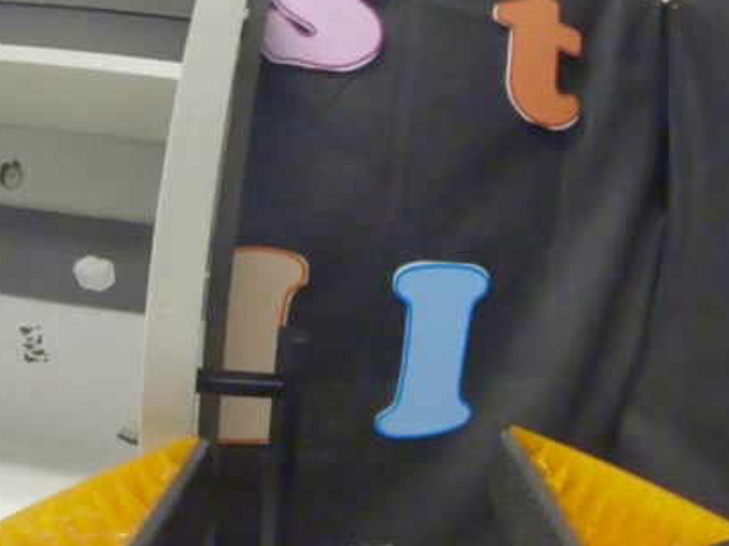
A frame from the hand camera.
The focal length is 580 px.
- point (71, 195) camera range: 63 cm
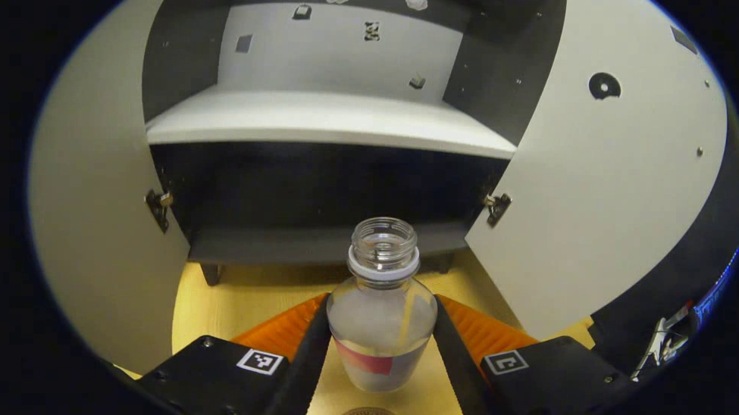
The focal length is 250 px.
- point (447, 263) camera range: 43 cm
